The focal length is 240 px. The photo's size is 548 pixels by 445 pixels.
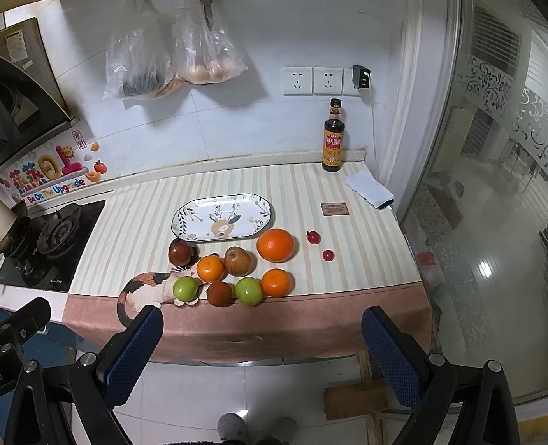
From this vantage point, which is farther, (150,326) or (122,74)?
(122,74)

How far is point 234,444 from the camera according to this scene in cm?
68.3

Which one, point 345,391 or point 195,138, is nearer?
point 195,138

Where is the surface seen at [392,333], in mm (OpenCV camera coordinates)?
(50, 45, 83)

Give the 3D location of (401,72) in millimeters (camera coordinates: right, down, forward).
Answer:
(355, -420, 501)

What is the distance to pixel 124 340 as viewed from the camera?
7.3 cm

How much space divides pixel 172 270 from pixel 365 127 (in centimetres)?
74.4

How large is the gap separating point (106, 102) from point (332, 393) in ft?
4.65

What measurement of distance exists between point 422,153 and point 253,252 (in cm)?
59.2

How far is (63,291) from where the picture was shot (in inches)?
20.25

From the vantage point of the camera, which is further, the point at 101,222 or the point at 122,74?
the point at 101,222

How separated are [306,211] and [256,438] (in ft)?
3.54

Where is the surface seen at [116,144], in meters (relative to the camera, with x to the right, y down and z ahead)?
(-0.552, -0.290, 0.694)

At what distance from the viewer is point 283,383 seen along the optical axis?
3.286ft

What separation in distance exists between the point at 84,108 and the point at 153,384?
4.433 feet

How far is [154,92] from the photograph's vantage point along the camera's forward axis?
52.1 cm

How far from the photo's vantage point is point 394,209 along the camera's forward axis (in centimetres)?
82.3

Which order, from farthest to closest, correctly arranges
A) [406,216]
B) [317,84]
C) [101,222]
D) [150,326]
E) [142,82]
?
[406,216] → [101,222] → [317,84] → [142,82] → [150,326]

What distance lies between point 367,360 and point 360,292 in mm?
781

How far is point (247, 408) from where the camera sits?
91.4cm

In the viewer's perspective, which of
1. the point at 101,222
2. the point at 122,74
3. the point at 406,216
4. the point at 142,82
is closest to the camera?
the point at 122,74

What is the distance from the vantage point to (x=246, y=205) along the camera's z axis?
0.69m

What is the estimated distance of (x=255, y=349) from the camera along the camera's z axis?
512 millimetres
